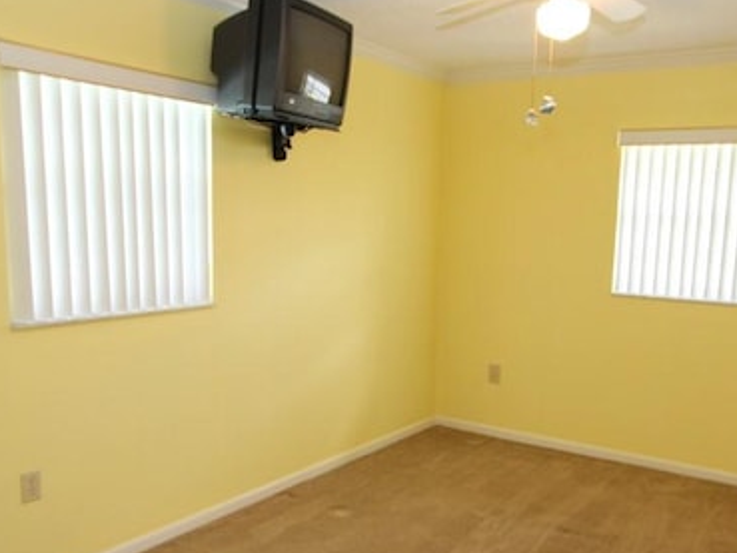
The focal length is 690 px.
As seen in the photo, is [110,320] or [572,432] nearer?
[110,320]

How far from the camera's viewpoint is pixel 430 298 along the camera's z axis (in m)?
4.74

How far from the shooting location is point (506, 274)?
447 centimetres

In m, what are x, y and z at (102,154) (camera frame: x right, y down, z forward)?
(-0.99, -0.45, 2.77)

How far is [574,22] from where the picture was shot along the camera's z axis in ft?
6.87

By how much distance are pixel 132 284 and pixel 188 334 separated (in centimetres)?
34

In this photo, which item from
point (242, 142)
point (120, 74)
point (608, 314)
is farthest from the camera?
point (608, 314)

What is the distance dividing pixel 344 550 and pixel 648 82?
2.97 metres

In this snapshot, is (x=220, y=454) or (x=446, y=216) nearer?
(x=220, y=454)

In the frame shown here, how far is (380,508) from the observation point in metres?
3.41

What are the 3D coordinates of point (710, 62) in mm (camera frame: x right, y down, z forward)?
(1835, -1145, 3647)

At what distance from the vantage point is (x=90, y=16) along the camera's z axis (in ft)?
8.81

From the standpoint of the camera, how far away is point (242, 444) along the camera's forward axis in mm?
3407

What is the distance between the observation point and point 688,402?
150 inches

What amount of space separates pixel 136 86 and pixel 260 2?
57 cm

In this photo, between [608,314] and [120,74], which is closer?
[120,74]

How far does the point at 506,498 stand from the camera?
352 cm

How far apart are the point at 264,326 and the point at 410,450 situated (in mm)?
1410

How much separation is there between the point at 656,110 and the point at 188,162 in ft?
8.31

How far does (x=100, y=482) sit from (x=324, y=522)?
1005 mm

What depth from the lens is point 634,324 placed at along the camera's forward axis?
3.99 m

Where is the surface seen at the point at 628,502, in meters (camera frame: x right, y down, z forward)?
(1.36, 1.18, 3.45)

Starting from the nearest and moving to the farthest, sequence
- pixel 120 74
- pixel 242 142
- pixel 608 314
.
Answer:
1. pixel 120 74
2. pixel 242 142
3. pixel 608 314
